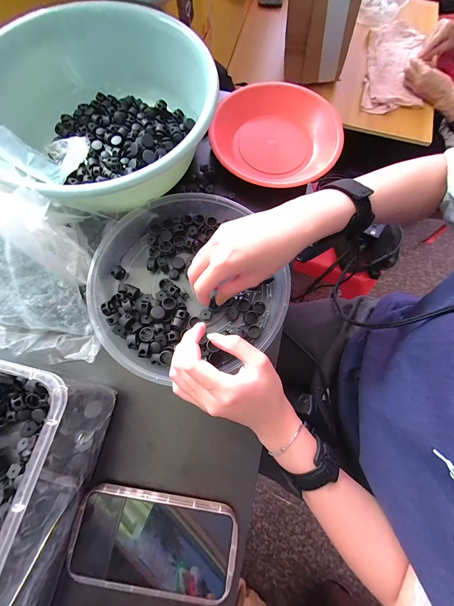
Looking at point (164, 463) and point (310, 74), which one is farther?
point (310, 74)

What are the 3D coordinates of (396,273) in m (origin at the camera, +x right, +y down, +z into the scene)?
(0.830, -0.144, 1.205)

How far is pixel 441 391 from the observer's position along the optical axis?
0.203 meters

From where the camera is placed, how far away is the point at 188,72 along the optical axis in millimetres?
344

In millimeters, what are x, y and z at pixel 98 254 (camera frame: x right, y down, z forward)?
(-161, -60, 308)

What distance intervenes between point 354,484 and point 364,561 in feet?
0.228

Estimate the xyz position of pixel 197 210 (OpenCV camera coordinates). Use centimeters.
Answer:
(-4.4, -13.9, 36.7)

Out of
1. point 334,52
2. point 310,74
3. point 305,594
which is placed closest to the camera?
point 334,52

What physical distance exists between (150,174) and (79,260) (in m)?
0.144

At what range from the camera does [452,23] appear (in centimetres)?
71.7

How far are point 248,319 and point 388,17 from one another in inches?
48.77

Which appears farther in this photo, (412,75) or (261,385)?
(412,75)

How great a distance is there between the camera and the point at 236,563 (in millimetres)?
240

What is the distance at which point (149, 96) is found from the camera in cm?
40.4

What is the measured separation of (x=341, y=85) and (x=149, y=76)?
652 millimetres

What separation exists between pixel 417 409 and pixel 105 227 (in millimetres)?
397

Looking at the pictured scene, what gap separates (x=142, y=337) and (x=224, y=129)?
0.328 meters

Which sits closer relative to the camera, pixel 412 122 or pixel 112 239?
pixel 112 239

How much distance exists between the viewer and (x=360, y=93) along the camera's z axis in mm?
768

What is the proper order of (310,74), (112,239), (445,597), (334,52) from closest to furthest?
1. (445,597)
2. (112,239)
3. (334,52)
4. (310,74)

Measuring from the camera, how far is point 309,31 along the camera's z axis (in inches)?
22.65

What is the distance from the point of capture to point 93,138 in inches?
14.65

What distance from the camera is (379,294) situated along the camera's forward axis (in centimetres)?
113.9
